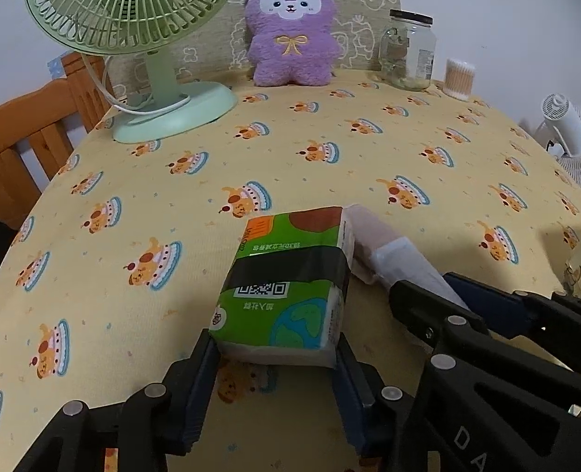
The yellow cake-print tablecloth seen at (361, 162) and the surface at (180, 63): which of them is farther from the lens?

the surface at (180, 63)

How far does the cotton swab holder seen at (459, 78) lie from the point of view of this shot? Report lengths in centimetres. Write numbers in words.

forty centimetres

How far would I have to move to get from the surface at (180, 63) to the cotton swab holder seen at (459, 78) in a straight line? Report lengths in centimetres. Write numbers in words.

fifty-one centimetres

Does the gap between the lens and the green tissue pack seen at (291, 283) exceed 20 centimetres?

no

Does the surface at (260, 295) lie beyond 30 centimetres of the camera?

no

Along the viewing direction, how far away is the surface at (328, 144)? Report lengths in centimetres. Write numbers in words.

twenty-six centimetres

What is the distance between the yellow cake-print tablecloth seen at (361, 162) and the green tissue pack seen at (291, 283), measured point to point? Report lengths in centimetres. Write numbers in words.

sixteen centimetres

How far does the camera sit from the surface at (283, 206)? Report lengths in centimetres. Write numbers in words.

twenty centimetres

